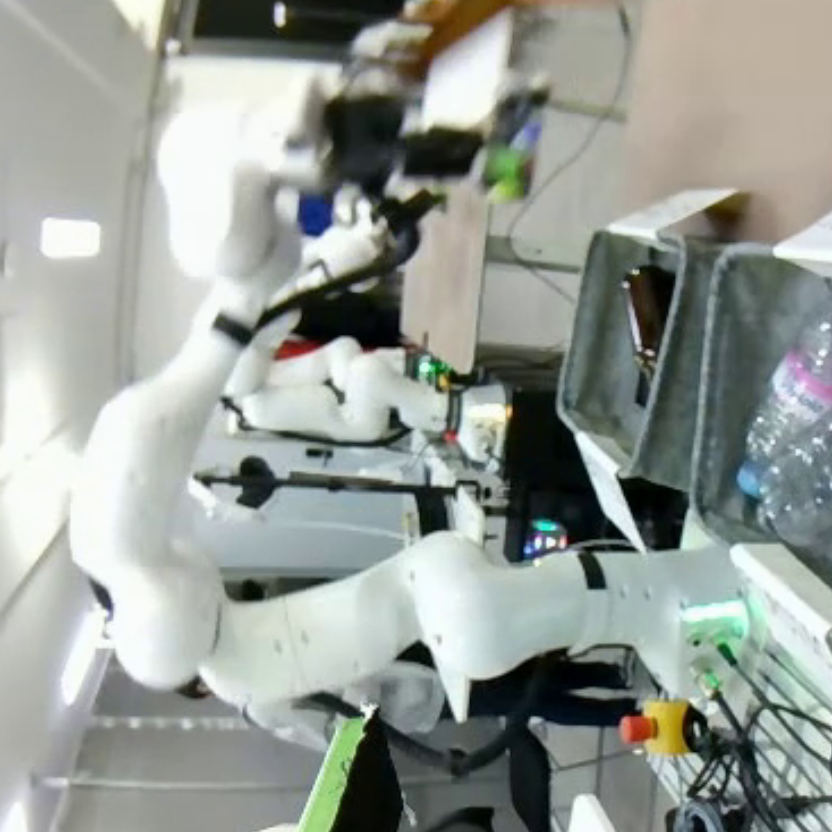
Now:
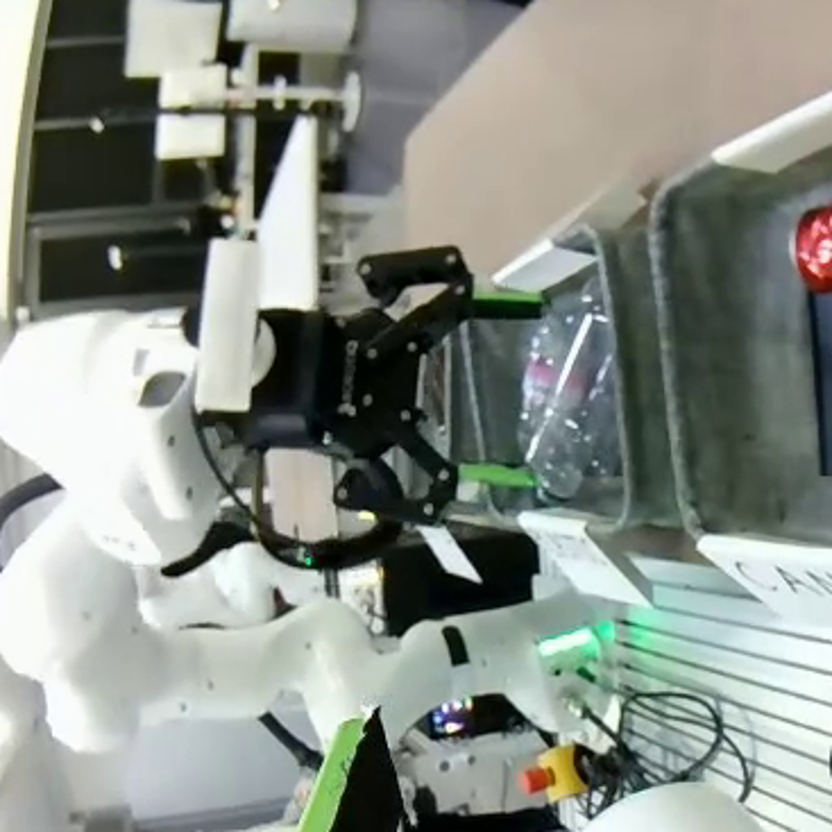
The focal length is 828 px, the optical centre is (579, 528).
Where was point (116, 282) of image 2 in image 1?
[277, 34]
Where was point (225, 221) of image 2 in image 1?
out of view
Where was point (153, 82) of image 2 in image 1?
out of view
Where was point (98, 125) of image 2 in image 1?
out of view
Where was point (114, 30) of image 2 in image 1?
out of view
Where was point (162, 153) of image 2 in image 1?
out of view
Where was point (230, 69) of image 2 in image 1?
out of view
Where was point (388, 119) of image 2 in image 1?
out of view
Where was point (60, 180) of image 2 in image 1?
out of view
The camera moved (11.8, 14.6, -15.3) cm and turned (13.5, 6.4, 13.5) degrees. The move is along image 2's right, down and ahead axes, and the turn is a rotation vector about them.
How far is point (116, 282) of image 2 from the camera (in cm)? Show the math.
In image 1: (277, 34)
Lens distortion: too large to triangulate
Depth ≈ 494.6 cm
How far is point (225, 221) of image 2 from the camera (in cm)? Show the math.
In image 1: out of view, so can't triangulate
Depth ≈ 505.1 cm
